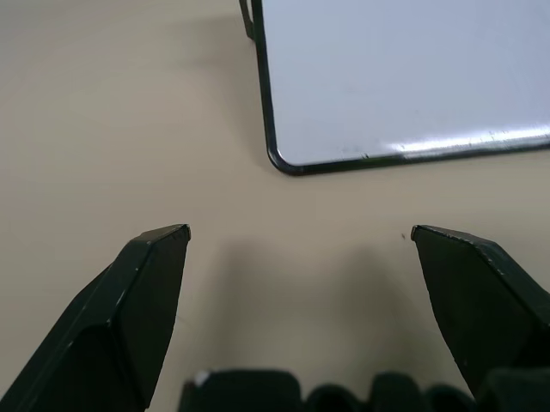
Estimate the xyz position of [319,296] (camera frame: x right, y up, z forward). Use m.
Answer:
(0.015, -0.030, 0.113)

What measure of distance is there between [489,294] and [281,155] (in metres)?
0.09

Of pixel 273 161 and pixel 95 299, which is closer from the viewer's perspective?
pixel 95 299

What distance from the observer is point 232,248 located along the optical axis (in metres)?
0.13

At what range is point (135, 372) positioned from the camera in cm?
6.4

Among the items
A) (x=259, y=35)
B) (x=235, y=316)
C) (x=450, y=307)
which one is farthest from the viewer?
(x=259, y=35)

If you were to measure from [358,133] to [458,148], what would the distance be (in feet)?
0.13

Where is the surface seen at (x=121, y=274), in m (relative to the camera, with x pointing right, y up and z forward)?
(-0.030, -0.013, 0.066)

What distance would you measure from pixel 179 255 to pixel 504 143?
0.434ft

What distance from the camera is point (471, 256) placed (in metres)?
0.07

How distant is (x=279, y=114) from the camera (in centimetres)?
14.3

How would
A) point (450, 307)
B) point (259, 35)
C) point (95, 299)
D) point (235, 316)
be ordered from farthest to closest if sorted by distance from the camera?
point (259, 35)
point (235, 316)
point (450, 307)
point (95, 299)

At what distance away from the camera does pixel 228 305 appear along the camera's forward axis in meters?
0.11

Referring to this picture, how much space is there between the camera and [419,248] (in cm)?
9.9

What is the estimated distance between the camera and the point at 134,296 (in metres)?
0.06

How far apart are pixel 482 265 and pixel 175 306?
0.237 feet

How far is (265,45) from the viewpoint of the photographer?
0.15 m

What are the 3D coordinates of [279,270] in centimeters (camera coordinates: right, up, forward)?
(0.2, -2.2, 12.0)

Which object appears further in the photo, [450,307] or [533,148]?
[533,148]

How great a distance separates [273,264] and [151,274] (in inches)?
2.24

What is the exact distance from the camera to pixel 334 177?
5.60 inches
